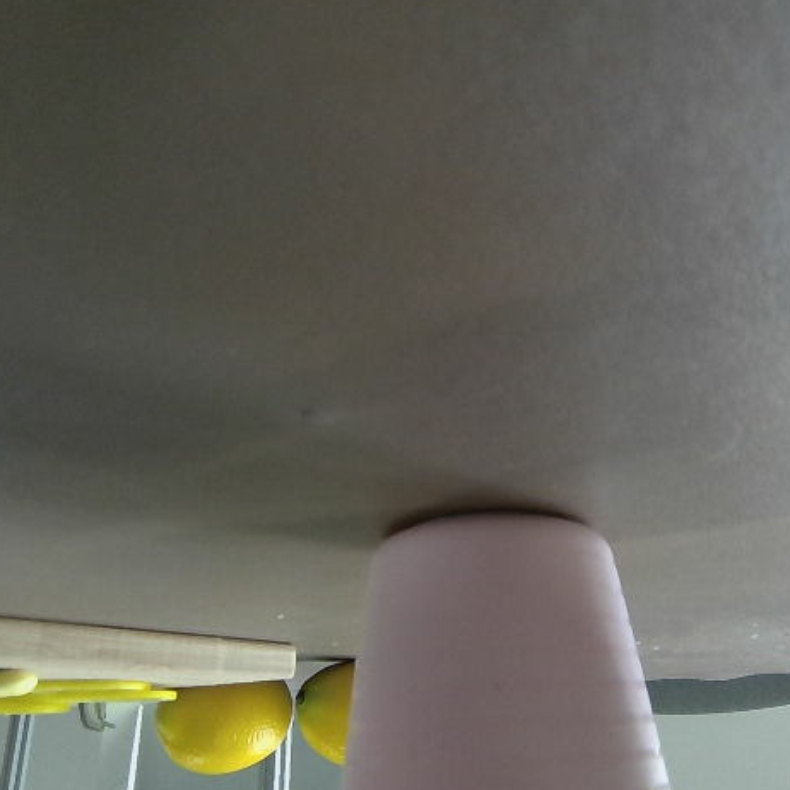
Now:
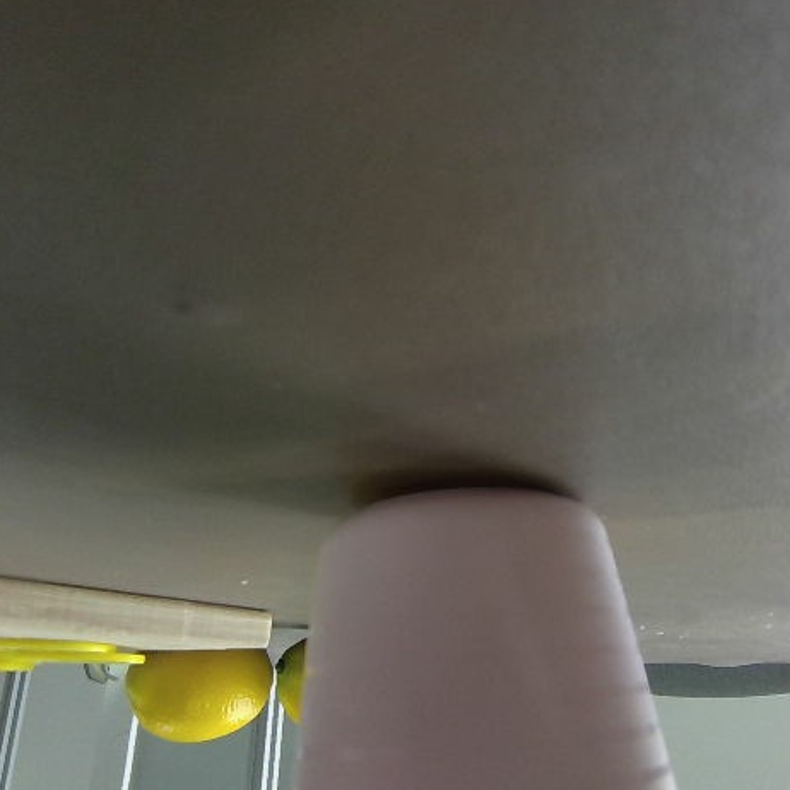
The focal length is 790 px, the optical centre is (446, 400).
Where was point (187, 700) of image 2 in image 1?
[216, 733]
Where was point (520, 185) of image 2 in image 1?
[550, 340]
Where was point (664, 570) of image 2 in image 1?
[655, 587]
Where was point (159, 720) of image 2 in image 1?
[190, 753]
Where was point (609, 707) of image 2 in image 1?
[617, 694]
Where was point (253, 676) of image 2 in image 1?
[275, 708]
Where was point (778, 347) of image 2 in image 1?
[727, 420]
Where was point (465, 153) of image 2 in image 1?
[517, 326]
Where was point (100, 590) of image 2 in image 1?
[143, 631]
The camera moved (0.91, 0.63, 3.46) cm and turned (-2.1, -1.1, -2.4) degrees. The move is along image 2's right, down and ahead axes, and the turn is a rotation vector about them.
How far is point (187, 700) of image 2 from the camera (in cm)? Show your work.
In image 1: (216, 733)
Lens distortion: small
With the camera's turn undone = (216, 733) rotated by (2.1, 1.1, 2.4) degrees = (223, 688)
Disparity in x = 223 − 187 = 36 px
Pixels from centre = 223 − 446 = -223 px
Depth = (focal length × move right − pixels from centre × move ahead) ÷ disparity = (790 × 0.91 − (-223) × 3.46) ÷ 36 = (718.9 − (-771.58)) ÷ 36 = 1490.48 ÷ 36 = 41.4 cm
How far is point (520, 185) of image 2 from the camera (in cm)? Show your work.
In image 1: (550, 340)
Lens distortion: small
With the camera's turn undone = (550, 340) rotated by (2.1, 1.1, 2.4) degrees = (569, 315)
Disparity in y = 315 − 185 = 130 px
Pixels from centre = 315 − 400 = -85 px
Depth = (focal length × move down − pixels from centre × move ahead) ÷ disparity = (790 × 0.63 − (-85) × 3.46) ÷ 130 = (497.7 − (-294.1)) ÷ 130 = 791.8 ÷ 130 = 6.1 cm
